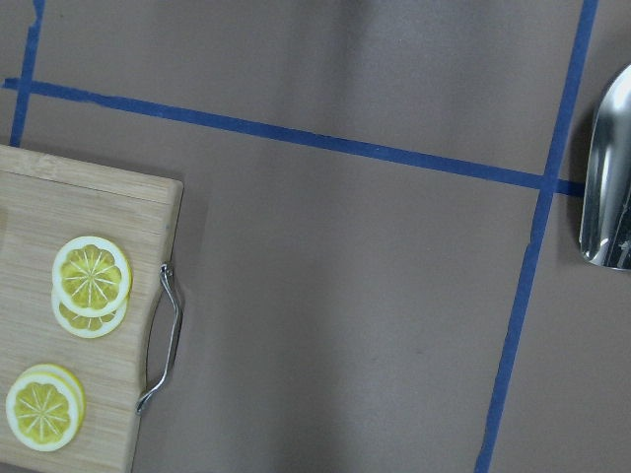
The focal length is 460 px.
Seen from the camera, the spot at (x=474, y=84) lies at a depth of 33 centimetres.
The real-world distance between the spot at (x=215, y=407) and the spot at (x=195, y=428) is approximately 2 centimetres.
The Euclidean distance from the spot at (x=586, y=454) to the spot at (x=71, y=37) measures 50 centimetres.
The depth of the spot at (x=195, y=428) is 35 centimetres.
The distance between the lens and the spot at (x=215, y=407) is 35 centimetres.
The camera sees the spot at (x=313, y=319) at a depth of 34 centimetres.
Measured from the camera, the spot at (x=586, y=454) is 33 centimetres away.
